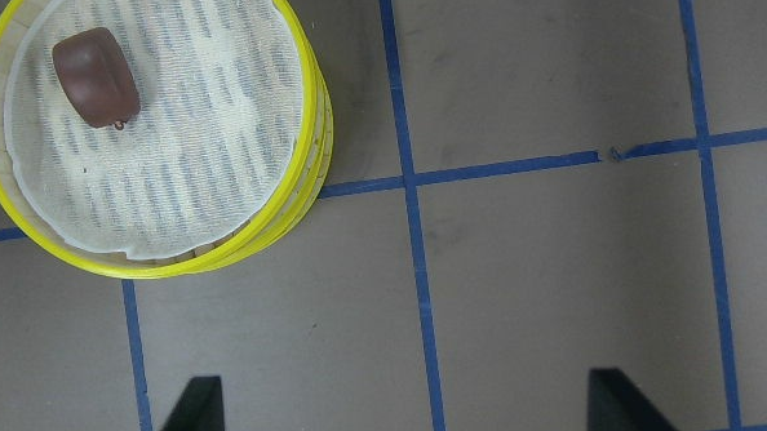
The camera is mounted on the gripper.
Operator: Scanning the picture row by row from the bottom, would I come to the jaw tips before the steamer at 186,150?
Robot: Yes.
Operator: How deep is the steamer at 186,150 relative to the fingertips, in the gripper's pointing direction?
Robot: 25.2 cm or so.
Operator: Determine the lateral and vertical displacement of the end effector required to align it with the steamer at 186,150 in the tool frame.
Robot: It's 12.9 cm to the left and 4.5 cm up in the gripper's frame.
